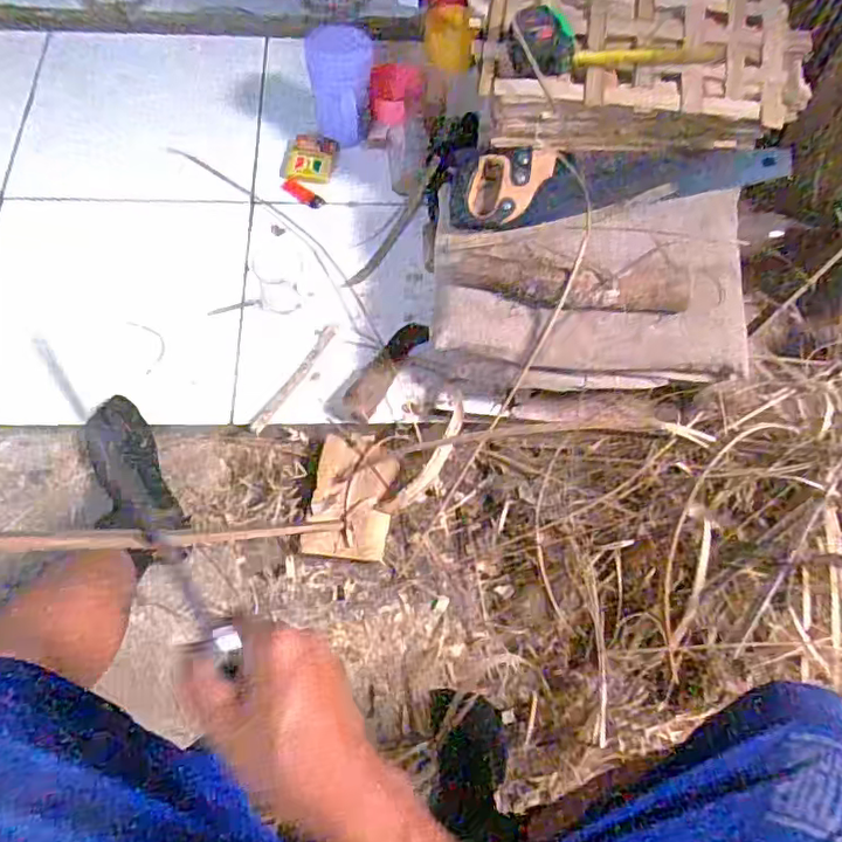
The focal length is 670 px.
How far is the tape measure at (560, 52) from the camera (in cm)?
84.5
